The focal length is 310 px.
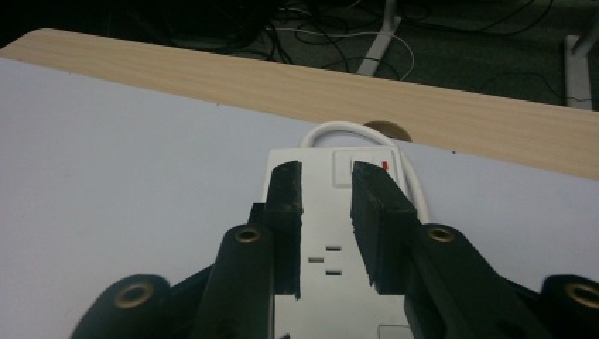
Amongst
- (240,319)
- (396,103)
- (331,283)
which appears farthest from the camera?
(396,103)

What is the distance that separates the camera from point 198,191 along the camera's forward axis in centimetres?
22.4

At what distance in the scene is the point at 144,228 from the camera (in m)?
0.210

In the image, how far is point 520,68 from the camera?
122.3cm

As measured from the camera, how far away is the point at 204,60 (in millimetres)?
366

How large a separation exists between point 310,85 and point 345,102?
0.045 m

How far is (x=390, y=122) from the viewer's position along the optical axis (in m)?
0.273

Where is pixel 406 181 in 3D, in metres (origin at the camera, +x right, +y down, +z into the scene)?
(0.068, 0.008, 0.196)

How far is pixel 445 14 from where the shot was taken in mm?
1523

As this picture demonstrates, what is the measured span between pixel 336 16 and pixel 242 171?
5.361 ft

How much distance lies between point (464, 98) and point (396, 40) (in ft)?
4.320

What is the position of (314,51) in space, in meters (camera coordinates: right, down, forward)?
(0.074, -0.561, 1.464)

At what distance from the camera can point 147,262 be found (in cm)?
19.4

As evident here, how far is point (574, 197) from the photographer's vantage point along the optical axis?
18.7 cm

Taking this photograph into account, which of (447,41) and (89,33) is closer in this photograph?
(89,33)

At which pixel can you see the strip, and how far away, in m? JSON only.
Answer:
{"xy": [327, 264], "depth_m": 0.154}

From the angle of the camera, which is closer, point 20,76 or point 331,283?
point 331,283

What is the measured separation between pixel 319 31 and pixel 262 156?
1495mm
